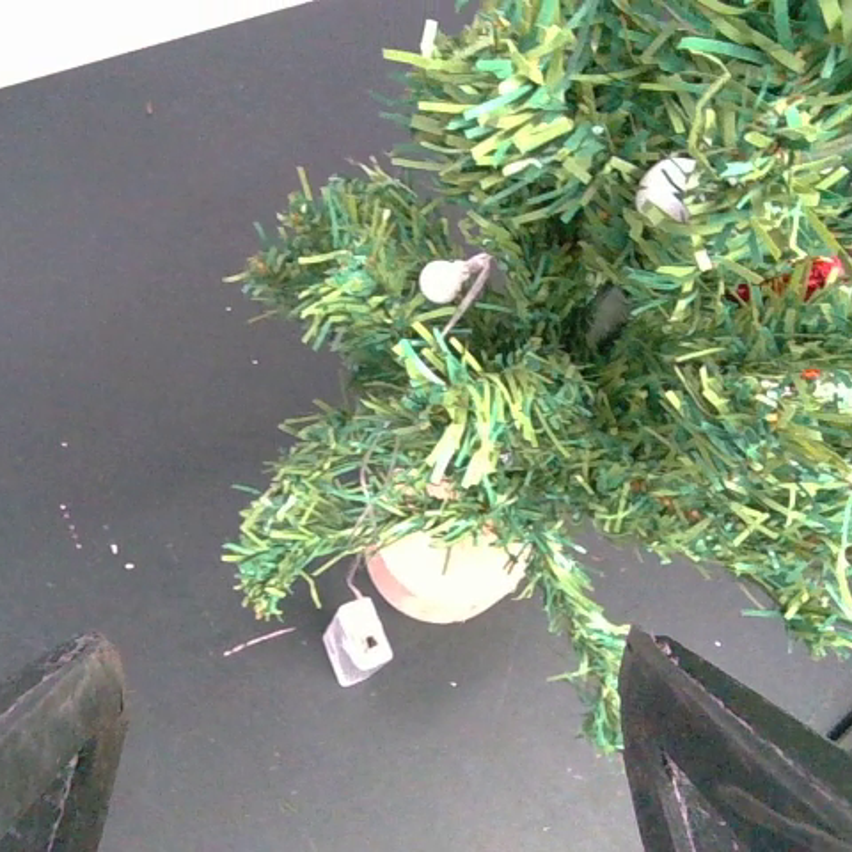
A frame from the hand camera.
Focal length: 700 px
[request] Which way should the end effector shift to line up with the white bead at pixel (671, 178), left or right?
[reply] right
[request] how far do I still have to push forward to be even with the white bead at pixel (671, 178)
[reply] roughly 8.0 cm
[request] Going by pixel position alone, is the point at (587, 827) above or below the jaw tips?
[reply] below
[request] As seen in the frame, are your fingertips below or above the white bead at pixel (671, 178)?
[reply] below
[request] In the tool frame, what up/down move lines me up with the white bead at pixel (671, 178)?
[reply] up 5.6 cm
